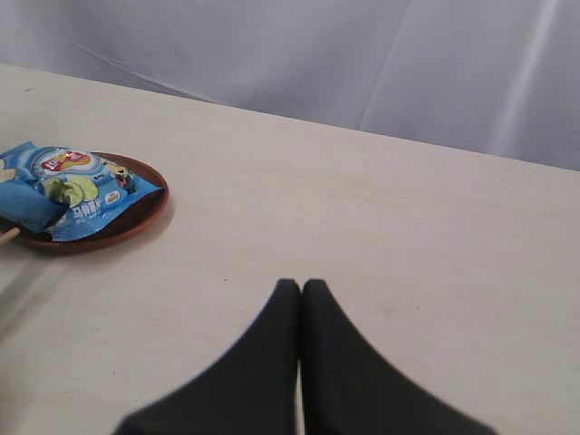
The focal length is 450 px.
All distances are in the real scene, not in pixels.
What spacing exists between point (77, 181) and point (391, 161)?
406mm

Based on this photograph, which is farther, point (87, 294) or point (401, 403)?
point (87, 294)

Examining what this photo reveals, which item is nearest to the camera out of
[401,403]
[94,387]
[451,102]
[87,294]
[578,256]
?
[401,403]

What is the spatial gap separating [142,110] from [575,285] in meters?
0.562

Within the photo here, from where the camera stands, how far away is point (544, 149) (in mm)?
875

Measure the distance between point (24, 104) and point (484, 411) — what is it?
2.000 ft

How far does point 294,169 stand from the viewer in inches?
21.84

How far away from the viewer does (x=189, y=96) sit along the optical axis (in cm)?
99.9

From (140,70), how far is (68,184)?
27.82 inches

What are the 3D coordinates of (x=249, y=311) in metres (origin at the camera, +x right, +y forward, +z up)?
(-0.031, 0.355, -0.088)

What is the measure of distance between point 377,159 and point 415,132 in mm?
310

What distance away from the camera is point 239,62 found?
0.923m

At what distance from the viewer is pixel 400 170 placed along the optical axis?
59.8 cm

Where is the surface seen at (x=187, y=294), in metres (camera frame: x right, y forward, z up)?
(-0.082, 0.360, -0.075)

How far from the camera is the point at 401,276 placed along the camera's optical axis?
16.57 inches

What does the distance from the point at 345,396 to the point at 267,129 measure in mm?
589

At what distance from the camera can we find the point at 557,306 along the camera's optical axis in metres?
0.425

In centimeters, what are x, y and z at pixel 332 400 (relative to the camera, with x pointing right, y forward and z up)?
(0.6, 6.4, -2.8)

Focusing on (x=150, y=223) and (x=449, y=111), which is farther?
(x=449, y=111)

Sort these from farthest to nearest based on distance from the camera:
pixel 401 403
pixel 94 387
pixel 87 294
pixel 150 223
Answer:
pixel 150 223, pixel 87 294, pixel 94 387, pixel 401 403

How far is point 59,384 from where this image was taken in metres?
0.282

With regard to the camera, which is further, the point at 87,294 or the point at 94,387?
the point at 87,294

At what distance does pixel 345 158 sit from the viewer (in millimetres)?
604
